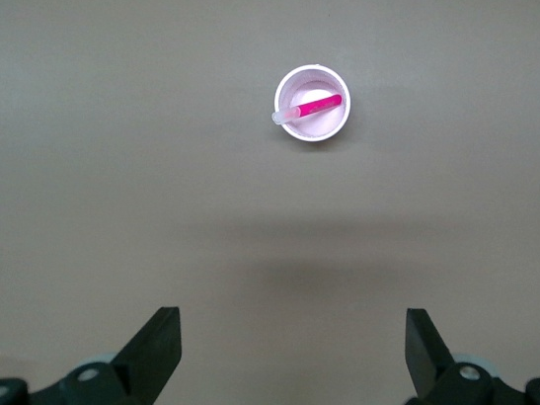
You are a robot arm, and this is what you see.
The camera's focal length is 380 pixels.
Q: Is it a move to the right to line the TCP up with the pink marker?
A: No
Q: tool tip to the pink cup, distance please
Tell me briefly.
A: 40 cm away.
Q: how far away is the pink marker from the camera in this shot
Answer in a sentence.
A: It's roughly 46 cm from the lens.
